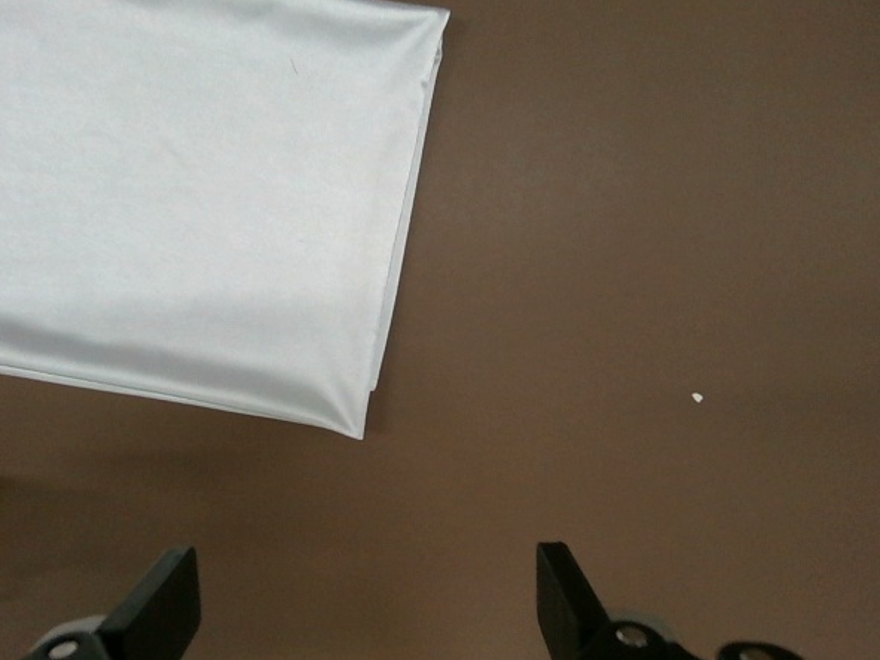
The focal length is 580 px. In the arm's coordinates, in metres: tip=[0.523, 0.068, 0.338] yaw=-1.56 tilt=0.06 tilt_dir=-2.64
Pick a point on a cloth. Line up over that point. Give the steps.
Cloth: pixel (174, 165)
Going straight down, the gripper lands at: (379, 346)
Error right in the picture ≈ -0.162 m
Error up in the picture ≈ 0.152 m
Picture right, in the arm's axes = (cos(yaw), sin(yaw)) = (cos(-1.56), sin(-1.56)) = (0.011, -1.000)
Picture up, in the arm's axes = (-sin(yaw), cos(yaw)) = (1.000, 0.011)
Move = error right · picture right + error up · picture up = -0.162 · (0.011, -1.000) + 0.152 · (1.000, 0.011) = (0.150, 0.164) m
Target = tip + move = (0.523, 0.068) + (0.150, 0.164) = (0.673, 0.232) m
Distance to move = √(0.150² + 0.164²) = 0.222 m
Lined up before the move (within 0.02 m)? 0.222 ≥ 0.02, so no
